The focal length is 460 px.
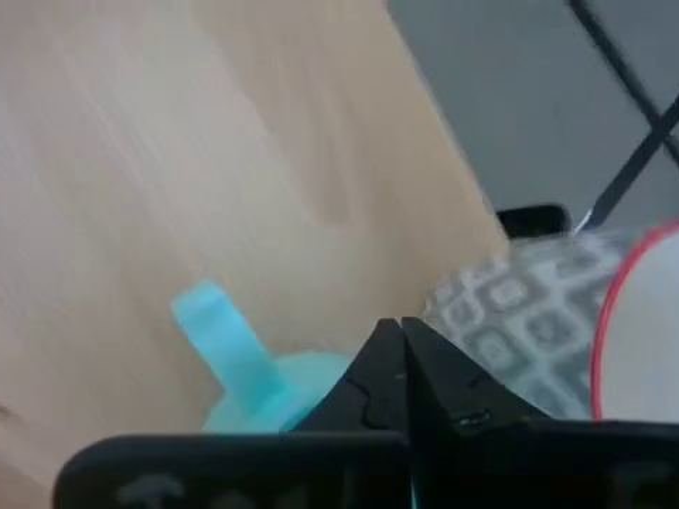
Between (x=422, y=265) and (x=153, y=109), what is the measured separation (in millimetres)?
132

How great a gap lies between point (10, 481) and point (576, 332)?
33.4 centimetres

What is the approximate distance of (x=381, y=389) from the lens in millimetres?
70

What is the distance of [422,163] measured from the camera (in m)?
0.218

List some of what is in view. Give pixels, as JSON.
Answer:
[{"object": "cyan mug", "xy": [277, 396]}]

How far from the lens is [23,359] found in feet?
0.945

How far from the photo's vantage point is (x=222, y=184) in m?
0.187

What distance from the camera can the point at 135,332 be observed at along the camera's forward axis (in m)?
0.174

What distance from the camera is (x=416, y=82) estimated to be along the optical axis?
218mm

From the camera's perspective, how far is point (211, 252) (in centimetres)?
18.5

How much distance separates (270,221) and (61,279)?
8.0 cm

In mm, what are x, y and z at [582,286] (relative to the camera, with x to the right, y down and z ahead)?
(69, 9, 128)

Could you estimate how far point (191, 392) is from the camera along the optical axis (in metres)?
0.180

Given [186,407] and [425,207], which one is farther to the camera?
[425,207]

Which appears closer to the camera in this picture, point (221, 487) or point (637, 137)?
point (221, 487)

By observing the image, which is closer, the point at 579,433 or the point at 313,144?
the point at 579,433

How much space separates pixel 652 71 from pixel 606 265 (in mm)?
2049

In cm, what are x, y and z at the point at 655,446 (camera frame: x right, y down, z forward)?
(2.4, 1.5, 3.4)
